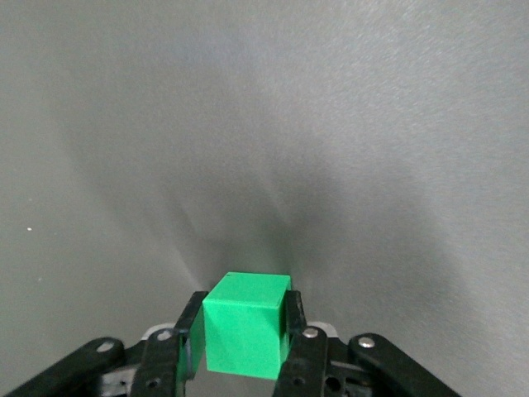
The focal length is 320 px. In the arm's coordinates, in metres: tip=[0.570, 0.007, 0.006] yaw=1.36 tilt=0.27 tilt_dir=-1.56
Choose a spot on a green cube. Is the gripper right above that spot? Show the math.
Green cube: pixel (246, 325)
Going straight down, the gripper lands at: (246, 323)
Offset right in the image: about 0.008 m
Offset up in the image: about 0.013 m
Image right, in the arm's axes = (cos(yaw), sin(yaw)) = (cos(1.36), sin(1.36)) = (0.209, 0.978)
Image up, in the arm's axes = (-sin(yaw), cos(yaw)) = (-0.978, 0.209)
Move = offset right * image right + offset up * image up = 0.008 * (0.209, 0.978) + 0.013 * (-0.978, 0.209) = (-0.011, 0.011) m
Goal = tip + move = (0.570, 0.007) + (-0.011, 0.011) = (0.559, 0.018) m
Length of the move = sqrt((-0.011)^2 + 0.011^2) = 0.016 m
Lined up (within 0.02 m)? 0.016 < 0.02, so yes
